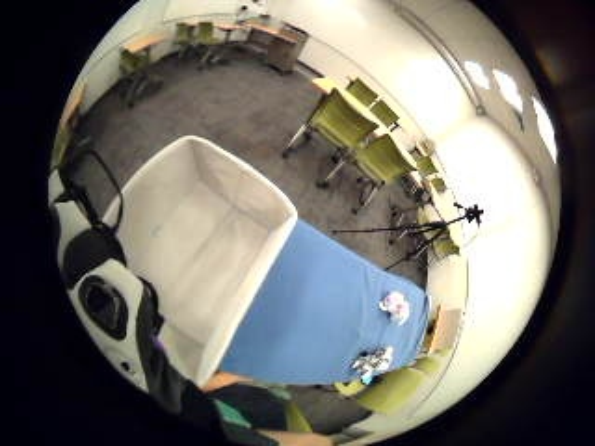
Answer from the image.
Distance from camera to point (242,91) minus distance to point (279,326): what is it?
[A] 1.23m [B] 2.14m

[A]

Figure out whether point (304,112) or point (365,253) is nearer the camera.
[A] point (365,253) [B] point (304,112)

[A]

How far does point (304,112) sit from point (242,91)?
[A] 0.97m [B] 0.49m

[A]

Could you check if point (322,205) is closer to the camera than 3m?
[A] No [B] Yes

[B]

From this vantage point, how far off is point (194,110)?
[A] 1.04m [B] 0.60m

[A]

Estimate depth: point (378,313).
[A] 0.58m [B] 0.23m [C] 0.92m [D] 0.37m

[D]

